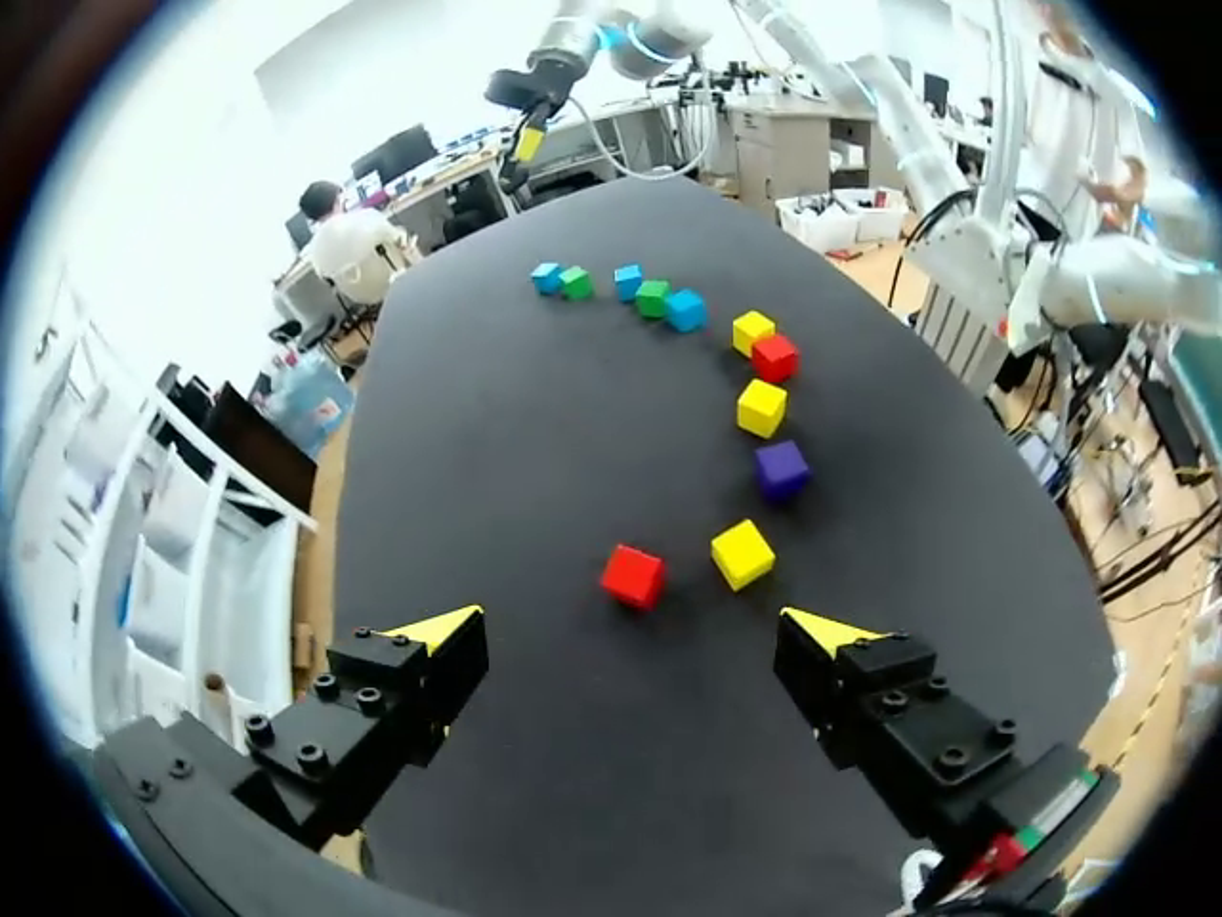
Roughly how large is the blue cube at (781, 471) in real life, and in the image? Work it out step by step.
Actual span ≈ 4.0 cm
Endpoints: (770, 445), (793, 496)
Span in the image = sqrt((793 - 770)^2 + (496 - 445)^2) = 56 px
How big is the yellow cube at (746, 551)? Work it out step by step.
Actual span ≈ 3.3 cm
Endpoints: (720, 568), (764, 540)
Span in the image = sqrt((764 - 720)^2 + (568 - 540)^2) = 52 px
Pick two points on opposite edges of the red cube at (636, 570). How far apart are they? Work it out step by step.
Actual span ≈ 3.3 cm
Endpoints: (624, 600), (644, 553)
Span in the image = sqrt((644 - 624)^2 + (600 - 553)^2) = 51 px
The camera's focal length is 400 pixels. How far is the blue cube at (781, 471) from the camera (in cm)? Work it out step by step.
Distance = focal length * actual span / span in the image = 400 * 4.0 / 56 = 28.6 cm
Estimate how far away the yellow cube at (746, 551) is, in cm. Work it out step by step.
Distance = focal length * actual span / span in the image = 400 * 3.3 / 52 = 25.4 cm
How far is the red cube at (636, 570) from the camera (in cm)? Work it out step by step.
Distance = focal length * actual span / span in the image = 400 * 3.3 / 51 = 25.9 cm
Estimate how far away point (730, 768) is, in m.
0.19
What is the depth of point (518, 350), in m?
0.45
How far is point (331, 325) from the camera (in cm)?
179.7
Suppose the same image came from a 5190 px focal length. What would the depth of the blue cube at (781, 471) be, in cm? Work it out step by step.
Distance = focal length * actual span / span in the image = 5190 * 4.0 / 56 = 370.7 cm
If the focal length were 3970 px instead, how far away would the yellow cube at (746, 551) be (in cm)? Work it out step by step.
Distance = focal length * actual span / span in the image = 3970 * 3.3 / 52 = 251.9 cm
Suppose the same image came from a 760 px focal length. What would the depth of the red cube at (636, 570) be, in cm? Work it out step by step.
Distance = focal length * actual span / span in the image = 760 * 3.3 / 51 = 49.2 cm
